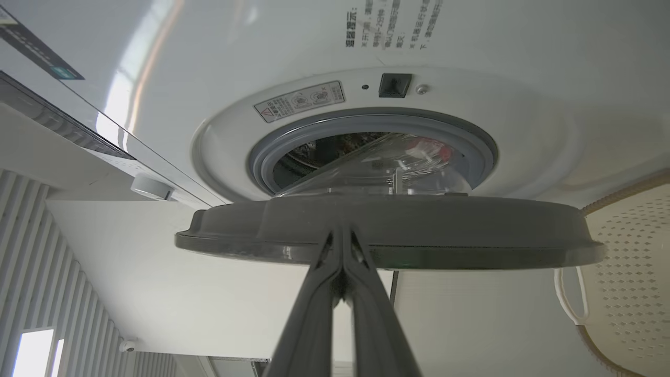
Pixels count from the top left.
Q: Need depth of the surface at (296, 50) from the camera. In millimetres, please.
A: ~138mm
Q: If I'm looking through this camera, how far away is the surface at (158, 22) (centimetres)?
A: ~12.3cm
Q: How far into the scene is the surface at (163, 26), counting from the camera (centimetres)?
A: ~12.6cm
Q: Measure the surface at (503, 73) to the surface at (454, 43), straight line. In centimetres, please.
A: ~4.9cm
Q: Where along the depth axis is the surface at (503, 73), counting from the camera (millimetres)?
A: ~154mm
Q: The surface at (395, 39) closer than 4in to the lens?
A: no
